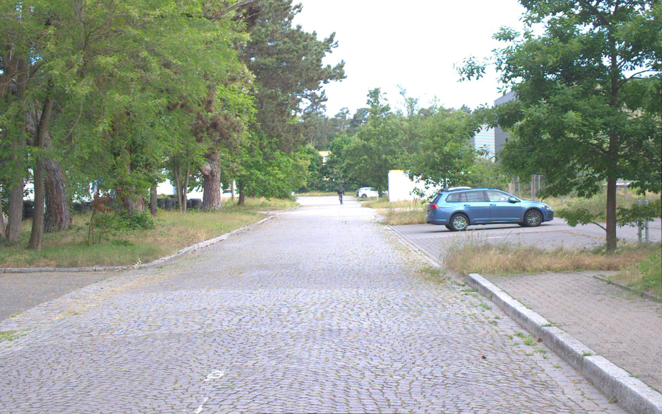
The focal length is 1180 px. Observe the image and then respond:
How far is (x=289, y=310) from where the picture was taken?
14825 mm

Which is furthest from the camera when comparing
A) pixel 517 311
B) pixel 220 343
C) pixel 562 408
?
pixel 517 311

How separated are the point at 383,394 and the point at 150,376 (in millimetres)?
2063

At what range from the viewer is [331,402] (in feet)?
27.7

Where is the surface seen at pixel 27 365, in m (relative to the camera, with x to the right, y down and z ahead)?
(-2.80, 1.50, 11.01)

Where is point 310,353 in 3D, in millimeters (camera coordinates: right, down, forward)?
(-169, 1397, 11032)

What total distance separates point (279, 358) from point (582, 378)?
8.88ft

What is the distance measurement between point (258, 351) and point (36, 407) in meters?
2.98

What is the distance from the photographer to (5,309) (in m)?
16.3

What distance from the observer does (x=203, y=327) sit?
13.3 m

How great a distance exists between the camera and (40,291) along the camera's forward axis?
61.8 feet

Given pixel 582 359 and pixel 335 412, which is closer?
pixel 335 412

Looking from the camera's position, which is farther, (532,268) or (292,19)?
(292,19)

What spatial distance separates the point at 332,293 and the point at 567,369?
7.11 metres

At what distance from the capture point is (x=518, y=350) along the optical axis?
11.7 metres

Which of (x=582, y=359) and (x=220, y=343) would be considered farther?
(x=220, y=343)

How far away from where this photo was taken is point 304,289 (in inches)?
706

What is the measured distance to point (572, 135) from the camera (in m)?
20.1

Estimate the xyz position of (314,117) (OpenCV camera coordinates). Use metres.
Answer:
(-0.77, -4.73, 66.38)

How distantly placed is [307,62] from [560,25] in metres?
37.0

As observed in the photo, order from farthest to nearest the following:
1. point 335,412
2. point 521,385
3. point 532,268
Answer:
1. point 532,268
2. point 521,385
3. point 335,412

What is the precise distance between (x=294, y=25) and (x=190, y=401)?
56.6 metres

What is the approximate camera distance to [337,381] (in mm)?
9405
